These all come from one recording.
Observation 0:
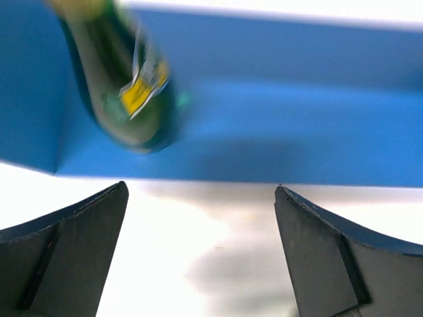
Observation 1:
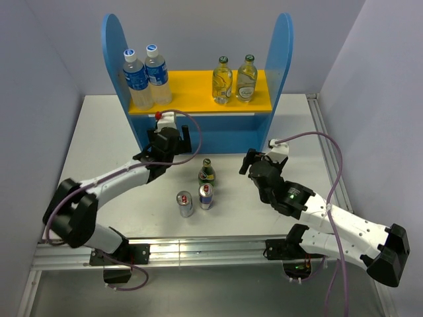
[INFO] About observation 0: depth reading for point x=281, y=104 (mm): 292
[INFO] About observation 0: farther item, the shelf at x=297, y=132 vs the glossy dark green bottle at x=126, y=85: shelf
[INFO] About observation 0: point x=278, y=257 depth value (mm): 266
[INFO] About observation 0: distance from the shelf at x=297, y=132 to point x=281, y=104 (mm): 36
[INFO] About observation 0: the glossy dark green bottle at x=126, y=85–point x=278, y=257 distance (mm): 220
